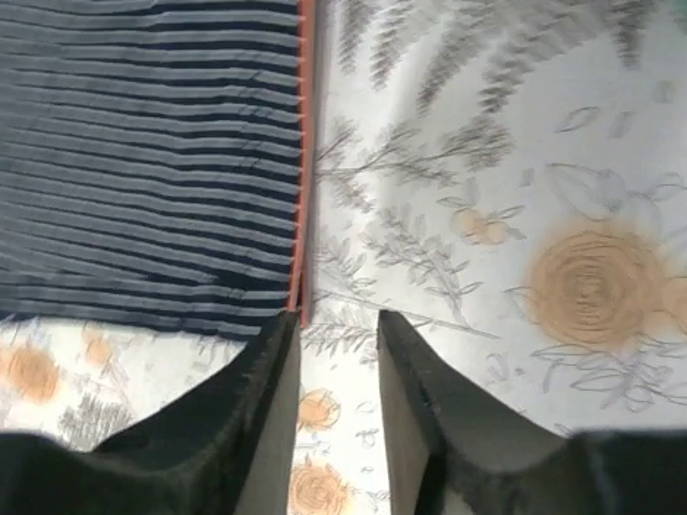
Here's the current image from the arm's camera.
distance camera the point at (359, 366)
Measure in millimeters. 249 millimeters
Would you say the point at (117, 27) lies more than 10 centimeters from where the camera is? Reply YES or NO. YES
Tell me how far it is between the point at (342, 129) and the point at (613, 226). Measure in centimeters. 9.8 centimeters
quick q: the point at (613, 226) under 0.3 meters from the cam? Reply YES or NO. YES
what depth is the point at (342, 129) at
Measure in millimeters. 228 millimeters
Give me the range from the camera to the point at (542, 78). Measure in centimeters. 20.4 centimeters
